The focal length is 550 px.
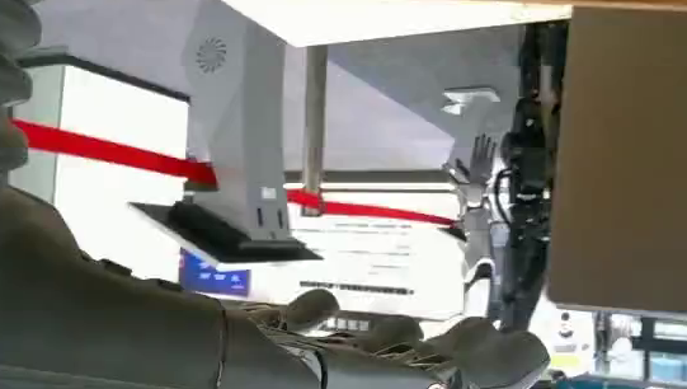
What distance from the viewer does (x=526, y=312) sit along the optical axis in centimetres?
193.5

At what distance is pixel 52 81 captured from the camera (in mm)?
3269

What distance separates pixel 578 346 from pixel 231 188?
52.22 inches

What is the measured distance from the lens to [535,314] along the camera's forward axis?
6.285 ft

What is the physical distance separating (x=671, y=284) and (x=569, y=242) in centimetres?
4.0

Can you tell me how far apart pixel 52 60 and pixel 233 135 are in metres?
2.40

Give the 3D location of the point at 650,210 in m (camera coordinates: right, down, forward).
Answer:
(0.120, 0.006, 0.203)

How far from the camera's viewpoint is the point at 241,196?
1.41m

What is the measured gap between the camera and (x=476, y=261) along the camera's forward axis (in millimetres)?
1972

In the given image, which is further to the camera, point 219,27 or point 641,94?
point 219,27

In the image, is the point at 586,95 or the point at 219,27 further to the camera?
the point at 219,27

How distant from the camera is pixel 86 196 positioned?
131.76 inches

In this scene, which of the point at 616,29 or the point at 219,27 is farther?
the point at 219,27

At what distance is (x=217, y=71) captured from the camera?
57.07 inches

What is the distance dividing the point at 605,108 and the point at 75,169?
11.378 ft

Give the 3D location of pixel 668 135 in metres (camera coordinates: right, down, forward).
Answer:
(0.133, -0.024, 0.211)

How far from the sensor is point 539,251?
2.00 meters

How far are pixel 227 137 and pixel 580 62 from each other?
125.4cm

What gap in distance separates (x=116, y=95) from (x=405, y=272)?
17.284 feet

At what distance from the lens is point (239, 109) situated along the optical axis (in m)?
1.42

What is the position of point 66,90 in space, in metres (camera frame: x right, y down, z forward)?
(-1.550, -0.586, 3.255)
